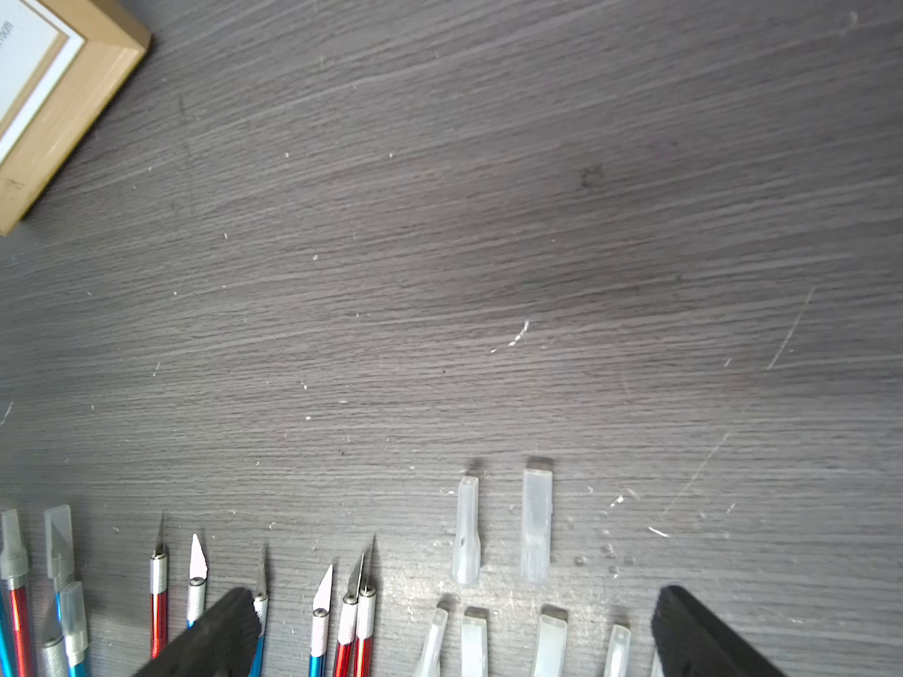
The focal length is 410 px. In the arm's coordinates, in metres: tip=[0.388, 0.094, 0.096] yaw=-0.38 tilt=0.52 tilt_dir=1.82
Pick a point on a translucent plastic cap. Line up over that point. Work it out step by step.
Translucent plastic cap: at (539, 479)
Going straight down, the gripper lands at: (531, 492)
Offset right in the image ≈ 0.004 m
Offset up in the image ≈ 0.005 m
Image right, in the arm's axes = (cos(yaw), sin(yaw)) = (cos(-0.38), sin(-0.38)) = (0.929, -0.371)
Image up, in the arm's axes = (-sin(yaw), cos(yaw)) = (0.371, 0.929)
Move = offset right × image right + offset up × image up = 0.004 × (0.929, -0.371) + 0.005 × (0.371, 0.929) = (0.006, 0.003) m
Goal = tip + move = (0.388, 0.094) + (0.006, 0.003) = (0.394, 0.097) m
Distance to move = √(0.006² + 0.003²) = 0.007 m
Lined up to begin with (within 0.02 m)? 0.007 < 0.02, so yes
